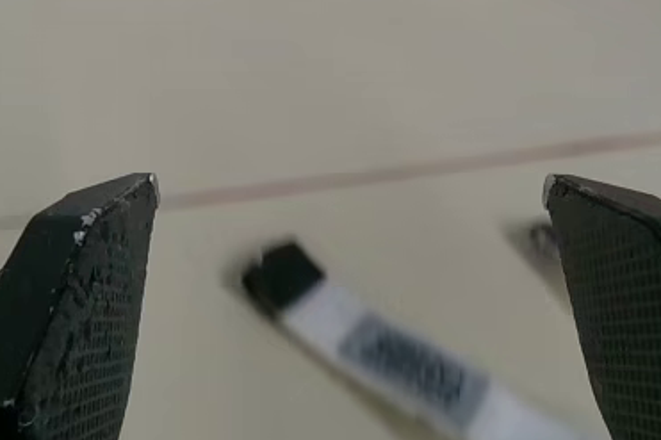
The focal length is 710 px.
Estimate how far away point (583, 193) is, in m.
0.092
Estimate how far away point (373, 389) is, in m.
0.203
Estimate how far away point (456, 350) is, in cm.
21.9
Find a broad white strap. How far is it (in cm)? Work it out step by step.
Location: (424, 380)
Edge pixels: (443, 433), (479, 373)
Apparent size = √((479 - 443)² + (433 - 373)²) = 70 px
Actual size ≈ 2.1 cm
Distance = focal length · actual size / apparent size = 710 · 2.1 / 70 = 21.3 cm
